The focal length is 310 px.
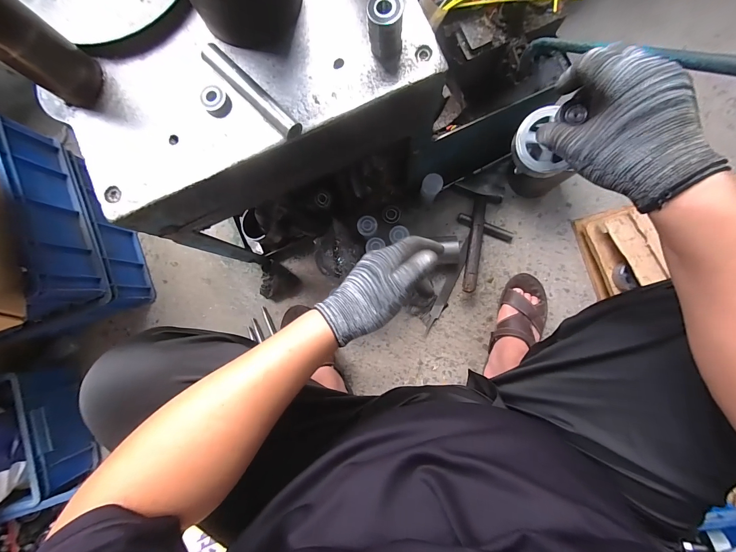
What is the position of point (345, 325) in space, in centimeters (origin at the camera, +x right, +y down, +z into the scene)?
(-2.3, 5.1, 32.0)

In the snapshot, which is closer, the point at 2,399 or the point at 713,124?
the point at 2,399

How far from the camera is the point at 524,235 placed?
782 millimetres

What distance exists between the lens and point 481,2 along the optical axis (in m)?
0.457

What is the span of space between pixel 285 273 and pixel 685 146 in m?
0.714

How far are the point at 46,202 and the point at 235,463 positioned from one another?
700mm

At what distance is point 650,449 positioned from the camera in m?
0.307

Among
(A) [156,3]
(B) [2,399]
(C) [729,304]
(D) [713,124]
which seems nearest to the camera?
(C) [729,304]

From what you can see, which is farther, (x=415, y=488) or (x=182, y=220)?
(x=182, y=220)

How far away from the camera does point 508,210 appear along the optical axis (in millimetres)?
788

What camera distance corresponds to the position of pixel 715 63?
9.02 inches

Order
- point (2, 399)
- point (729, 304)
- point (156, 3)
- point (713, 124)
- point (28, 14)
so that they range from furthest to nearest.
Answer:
1. point (713, 124)
2. point (2, 399)
3. point (156, 3)
4. point (28, 14)
5. point (729, 304)

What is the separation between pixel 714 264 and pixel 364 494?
1.090 ft

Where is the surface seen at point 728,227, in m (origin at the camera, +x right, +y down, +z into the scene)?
(0.261, -0.035, 0.227)

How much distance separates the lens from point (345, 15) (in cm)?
38.9

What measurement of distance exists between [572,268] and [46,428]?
1281mm

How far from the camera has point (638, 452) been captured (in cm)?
31.4

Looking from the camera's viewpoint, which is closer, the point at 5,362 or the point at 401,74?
the point at 401,74

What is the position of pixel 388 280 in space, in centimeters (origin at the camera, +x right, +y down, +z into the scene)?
(2.1, 0.4, 32.2)

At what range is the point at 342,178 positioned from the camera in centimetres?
71.2

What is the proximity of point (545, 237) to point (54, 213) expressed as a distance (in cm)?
109.0

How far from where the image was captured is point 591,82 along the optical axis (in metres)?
0.268

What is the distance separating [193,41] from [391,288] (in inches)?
15.77
